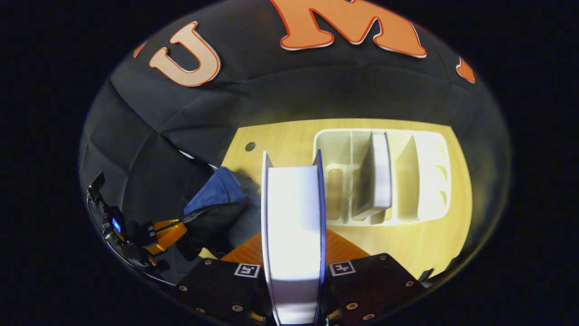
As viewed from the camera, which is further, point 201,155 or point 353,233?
point 201,155

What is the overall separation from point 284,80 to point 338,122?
0.304 m

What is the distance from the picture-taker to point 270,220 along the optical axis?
0.091 meters

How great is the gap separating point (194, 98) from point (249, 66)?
0.294 m

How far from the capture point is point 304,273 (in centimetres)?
7.2

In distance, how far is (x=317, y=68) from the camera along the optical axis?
0.939 ft

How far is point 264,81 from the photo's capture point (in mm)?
355

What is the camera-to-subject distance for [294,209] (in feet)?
0.306

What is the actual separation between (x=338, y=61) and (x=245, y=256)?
423mm

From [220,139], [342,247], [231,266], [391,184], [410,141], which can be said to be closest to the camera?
[231,266]

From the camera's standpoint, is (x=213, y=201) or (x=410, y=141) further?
(x=213, y=201)

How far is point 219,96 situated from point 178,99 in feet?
0.622

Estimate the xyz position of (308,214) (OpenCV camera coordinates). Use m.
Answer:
(0.012, 0.036, 0.091)

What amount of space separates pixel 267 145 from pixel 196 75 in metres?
0.432

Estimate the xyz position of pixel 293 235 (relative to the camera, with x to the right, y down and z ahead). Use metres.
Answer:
(0.002, 0.050, 0.085)

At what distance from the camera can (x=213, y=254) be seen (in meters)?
0.406

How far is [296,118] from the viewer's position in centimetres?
58.9

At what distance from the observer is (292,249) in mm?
80

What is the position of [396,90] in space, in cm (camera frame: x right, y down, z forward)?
(31.3, -25.6, 28.6)

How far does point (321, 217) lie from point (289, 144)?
20.17 inches

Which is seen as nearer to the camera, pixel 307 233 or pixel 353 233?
pixel 307 233

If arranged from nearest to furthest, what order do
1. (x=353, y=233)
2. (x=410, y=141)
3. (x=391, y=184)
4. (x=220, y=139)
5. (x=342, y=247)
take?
(x=342, y=247) → (x=391, y=184) → (x=410, y=141) → (x=353, y=233) → (x=220, y=139)

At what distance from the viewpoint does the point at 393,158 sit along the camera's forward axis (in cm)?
37.3
